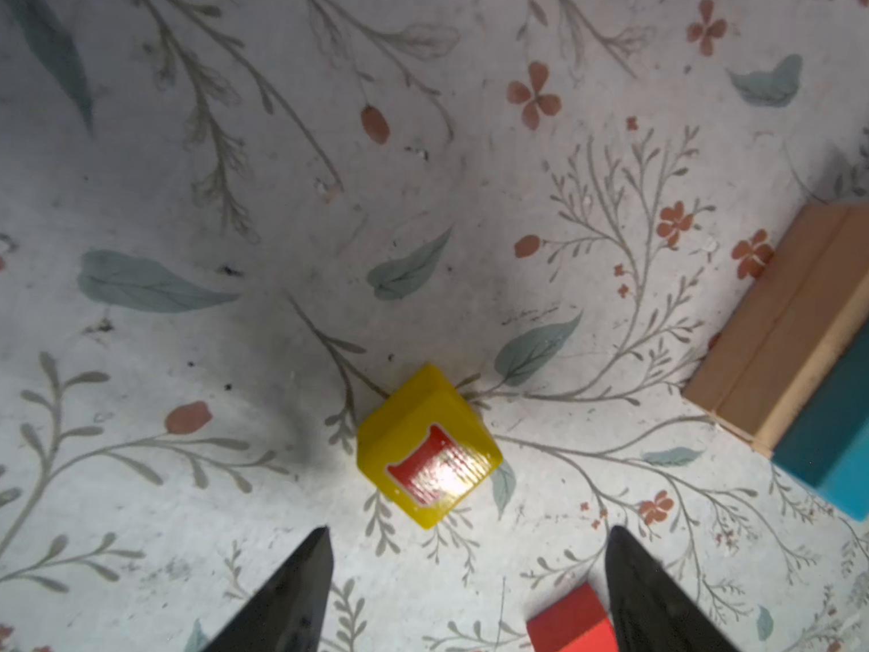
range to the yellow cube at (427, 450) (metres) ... 0.099
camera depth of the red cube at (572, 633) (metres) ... 0.143
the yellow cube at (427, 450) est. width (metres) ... 0.030
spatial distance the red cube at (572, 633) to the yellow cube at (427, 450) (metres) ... 0.101
